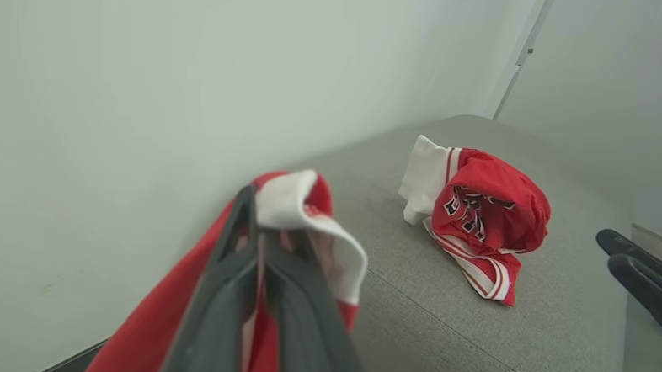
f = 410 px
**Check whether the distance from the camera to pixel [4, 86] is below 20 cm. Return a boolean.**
false

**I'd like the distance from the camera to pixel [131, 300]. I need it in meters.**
roughly 0.652 m

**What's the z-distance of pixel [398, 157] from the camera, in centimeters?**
roughly 85.2 cm

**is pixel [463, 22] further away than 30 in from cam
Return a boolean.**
true

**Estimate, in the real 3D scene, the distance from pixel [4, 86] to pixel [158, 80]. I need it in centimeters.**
roughly 17.8 cm

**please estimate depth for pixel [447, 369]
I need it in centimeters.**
roughly 48.9 cm

